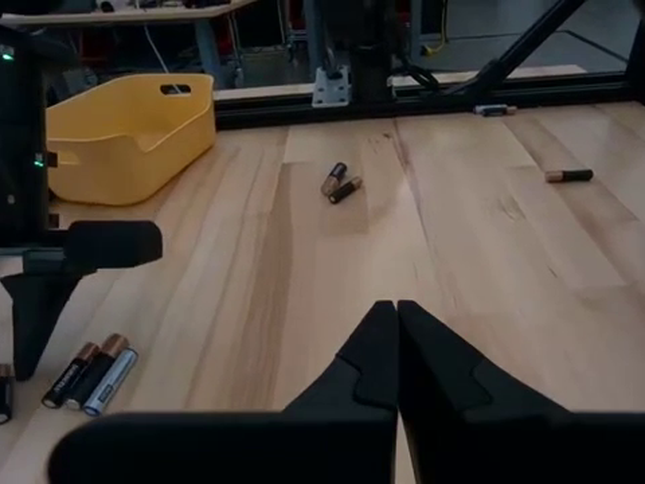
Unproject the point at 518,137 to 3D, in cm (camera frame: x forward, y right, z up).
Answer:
(50.1, 23.2, 12.4)

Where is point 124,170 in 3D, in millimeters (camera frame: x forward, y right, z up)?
(434, -190, 69)

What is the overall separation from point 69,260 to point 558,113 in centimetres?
56.8

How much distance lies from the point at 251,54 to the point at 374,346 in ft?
12.607

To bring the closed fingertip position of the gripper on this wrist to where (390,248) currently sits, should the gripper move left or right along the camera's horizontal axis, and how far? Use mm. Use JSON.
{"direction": "right", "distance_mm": 39}

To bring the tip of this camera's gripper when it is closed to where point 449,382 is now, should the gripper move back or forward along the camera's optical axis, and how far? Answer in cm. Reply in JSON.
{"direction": "back", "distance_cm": 4.4}

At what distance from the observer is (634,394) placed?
0.227 meters

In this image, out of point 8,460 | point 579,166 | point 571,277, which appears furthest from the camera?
point 579,166

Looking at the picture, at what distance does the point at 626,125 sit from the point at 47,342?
626 mm

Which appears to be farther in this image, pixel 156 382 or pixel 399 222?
pixel 399 222

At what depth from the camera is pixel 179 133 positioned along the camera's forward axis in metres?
0.487

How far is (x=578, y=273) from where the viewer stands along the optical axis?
30.8 cm

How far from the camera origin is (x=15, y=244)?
0.265 m

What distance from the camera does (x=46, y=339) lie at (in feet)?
0.941

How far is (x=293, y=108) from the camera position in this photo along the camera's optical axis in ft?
1.979

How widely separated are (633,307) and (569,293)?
40mm

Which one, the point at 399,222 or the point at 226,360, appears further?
the point at 399,222

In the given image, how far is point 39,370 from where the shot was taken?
29.3 cm

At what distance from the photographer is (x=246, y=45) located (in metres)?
3.536

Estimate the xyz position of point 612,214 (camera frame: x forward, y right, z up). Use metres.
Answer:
(0.361, 0.253, 0.024)

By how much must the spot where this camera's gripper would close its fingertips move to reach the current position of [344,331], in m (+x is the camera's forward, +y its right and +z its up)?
(0.182, -0.002, -0.039)

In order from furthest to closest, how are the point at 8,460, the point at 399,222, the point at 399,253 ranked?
the point at 399,222 → the point at 399,253 → the point at 8,460

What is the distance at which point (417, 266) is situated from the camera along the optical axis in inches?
13.15

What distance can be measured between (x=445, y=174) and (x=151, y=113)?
15.71 inches

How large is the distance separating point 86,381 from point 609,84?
0.686m

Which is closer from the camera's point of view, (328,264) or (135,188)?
(328,264)

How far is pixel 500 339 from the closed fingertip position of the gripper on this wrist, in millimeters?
192
